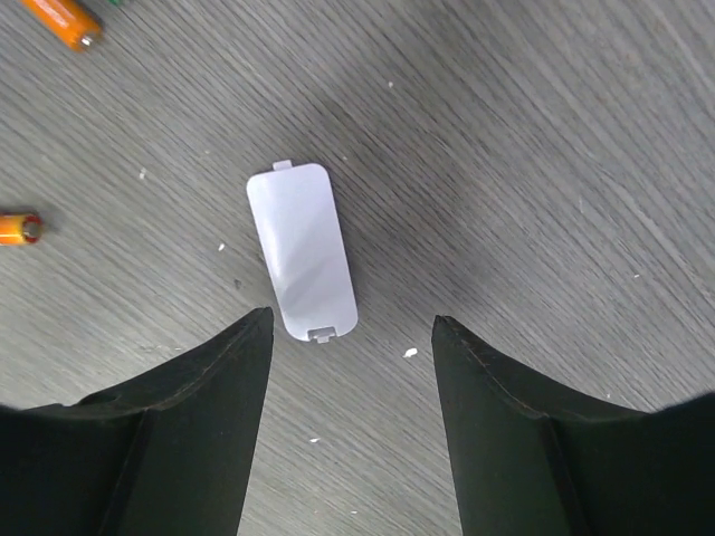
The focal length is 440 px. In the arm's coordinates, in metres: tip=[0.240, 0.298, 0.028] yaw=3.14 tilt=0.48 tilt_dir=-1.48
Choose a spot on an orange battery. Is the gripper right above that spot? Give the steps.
Orange battery: at (73, 25)
Where the gripper would land: (351, 313)
Error right in the picture ≈ -0.074 m
Error up in the picture ≈ 0.089 m
Picture right, in the arm's axes = (cos(yaw), sin(yaw)) = (cos(3.14), sin(3.14)) = (-1.000, 0.002)
Picture up, in the arm's axes = (-sin(yaw), cos(yaw)) = (-0.002, -1.000)
Move = error right × picture right + error up × picture up = -0.074 × (-1.000, 0.002) + 0.089 × (-0.002, -1.000) = (0.074, -0.089) m
New position = tip + move = (0.240, 0.298) + (0.074, -0.089) = (0.314, 0.209) m
Distance to move = √(0.074² + (-0.089)²) = 0.116 m
Lined up (within 0.02 m)? 0.116 ≥ 0.02, so no
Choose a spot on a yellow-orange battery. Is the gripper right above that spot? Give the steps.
Yellow-orange battery: at (20, 229)
Where the gripper would land: (351, 313)
Error right in the picture ≈ -0.109 m
Error up in the picture ≈ 0.030 m
Picture right, in the arm's axes = (cos(yaw), sin(yaw)) = (cos(3.14), sin(3.14)) = (-1.000, 0.002)
Picture up, in the arm's axes = (-sin(yaw), cos(yaw)) = (-0.002, -1.000)
Move = error right × picture right + error up × picture up = -0.109 × (-1.000, 0.002) + 0.030 × (-0.002, -1.000) = (0.109, -0.030) m
New position = tip + move = (0.240, 0.298) + (0.109, -0.030) = (0.349, 0.268) m
Distance to move = √(0.109² + (-0.030)²) = 0.113 m
Lined up (within 0.02 m)? 0.113 ≥ 0.02, so no
